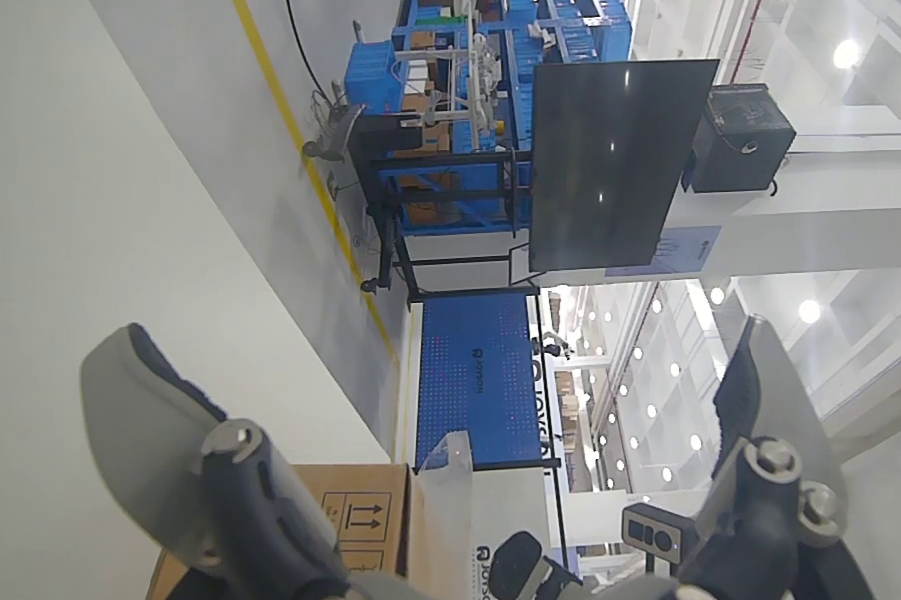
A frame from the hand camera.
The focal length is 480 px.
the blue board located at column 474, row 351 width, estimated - 86 cm
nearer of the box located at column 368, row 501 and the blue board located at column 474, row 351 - the box
